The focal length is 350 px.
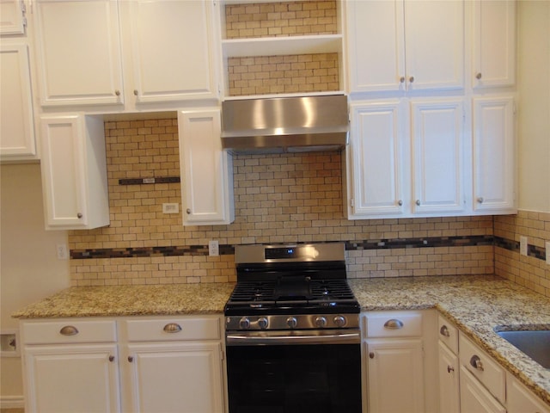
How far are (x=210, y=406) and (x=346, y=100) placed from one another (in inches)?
77.0

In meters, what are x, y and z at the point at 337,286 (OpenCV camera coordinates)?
(0.40, 0.51, 2.23)

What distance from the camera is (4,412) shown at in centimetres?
263

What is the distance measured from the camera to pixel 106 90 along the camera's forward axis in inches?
86.2

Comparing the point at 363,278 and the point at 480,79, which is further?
the point at 363,278

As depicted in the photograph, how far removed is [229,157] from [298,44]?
0.86 metres

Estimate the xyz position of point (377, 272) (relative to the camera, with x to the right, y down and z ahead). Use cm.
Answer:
(74, 47, 251)

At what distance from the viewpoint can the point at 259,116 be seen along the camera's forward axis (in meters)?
2.08

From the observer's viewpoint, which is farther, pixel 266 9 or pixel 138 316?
pixel 266 9

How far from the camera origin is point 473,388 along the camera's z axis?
159cm

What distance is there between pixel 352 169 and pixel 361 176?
72mm

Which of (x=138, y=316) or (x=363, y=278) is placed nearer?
(x=138, y=316)

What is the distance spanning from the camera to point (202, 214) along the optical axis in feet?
7.29

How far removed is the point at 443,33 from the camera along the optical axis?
6.93ft

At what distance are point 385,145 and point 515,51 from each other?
3.09 feet

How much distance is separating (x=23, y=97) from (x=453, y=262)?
10.1 ft

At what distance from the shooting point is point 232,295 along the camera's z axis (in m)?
2.13

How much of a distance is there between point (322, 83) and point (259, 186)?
33.5 inches

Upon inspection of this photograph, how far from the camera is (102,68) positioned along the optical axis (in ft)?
7.14

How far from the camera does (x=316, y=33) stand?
96.0 inches

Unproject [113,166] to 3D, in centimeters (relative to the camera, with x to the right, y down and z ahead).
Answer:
(-117, -29, 253)
